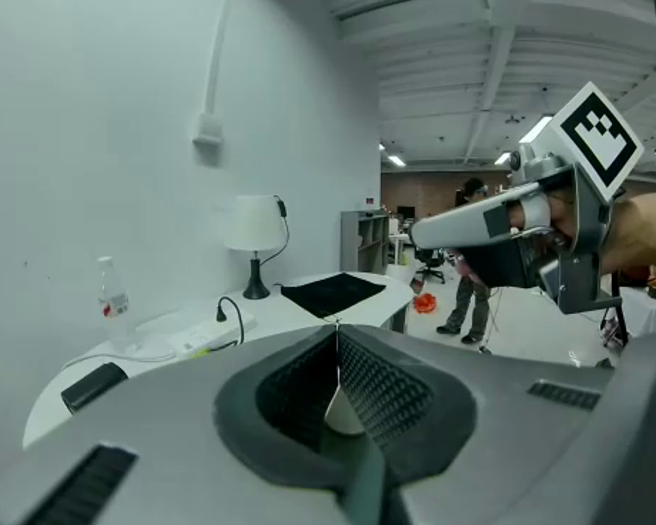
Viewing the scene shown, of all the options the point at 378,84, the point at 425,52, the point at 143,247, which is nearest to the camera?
the point at 143,247

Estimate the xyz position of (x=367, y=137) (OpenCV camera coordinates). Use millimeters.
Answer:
(355, -1123, 1715)

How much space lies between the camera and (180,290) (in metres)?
0.614

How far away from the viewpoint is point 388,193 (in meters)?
4.648

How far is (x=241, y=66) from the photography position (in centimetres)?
58.7

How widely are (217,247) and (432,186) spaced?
4736 millimetres

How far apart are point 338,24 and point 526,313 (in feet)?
12.371

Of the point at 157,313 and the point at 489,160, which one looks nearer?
the point at 157,313

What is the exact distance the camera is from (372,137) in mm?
1824

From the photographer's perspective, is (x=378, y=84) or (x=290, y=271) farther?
(x=378, y=84)

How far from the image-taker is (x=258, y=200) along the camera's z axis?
0.628m

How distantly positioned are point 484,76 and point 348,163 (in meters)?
1.981

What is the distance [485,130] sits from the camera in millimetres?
2855

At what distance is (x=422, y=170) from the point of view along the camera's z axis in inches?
164.74

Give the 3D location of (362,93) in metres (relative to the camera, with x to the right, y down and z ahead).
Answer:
(0.303, -1.476, 1.517)

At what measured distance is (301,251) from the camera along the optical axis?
3.735 ft

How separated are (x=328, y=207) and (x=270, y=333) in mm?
933
